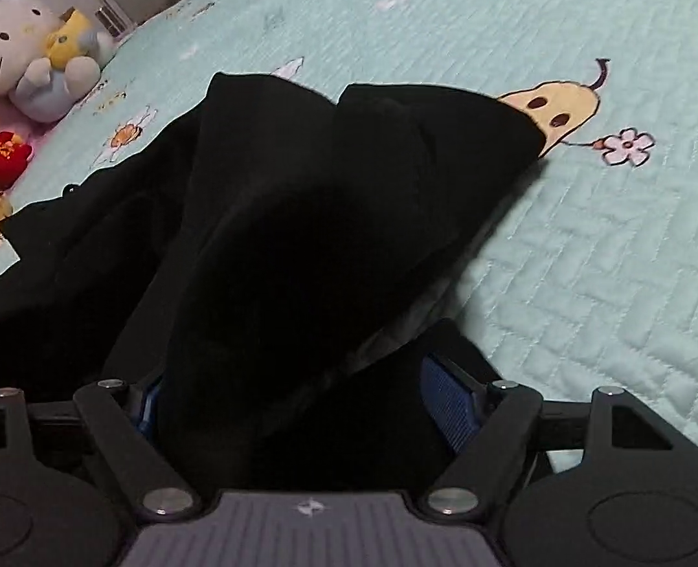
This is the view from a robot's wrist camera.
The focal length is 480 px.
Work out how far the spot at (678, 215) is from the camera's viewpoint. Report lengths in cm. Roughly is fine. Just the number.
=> 19
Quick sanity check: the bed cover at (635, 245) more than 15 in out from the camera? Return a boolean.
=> false
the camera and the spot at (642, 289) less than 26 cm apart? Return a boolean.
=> true
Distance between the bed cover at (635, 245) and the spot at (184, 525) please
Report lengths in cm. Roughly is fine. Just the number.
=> 22
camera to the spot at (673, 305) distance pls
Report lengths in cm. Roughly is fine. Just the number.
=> 17
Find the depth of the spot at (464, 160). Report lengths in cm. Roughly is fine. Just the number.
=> 21
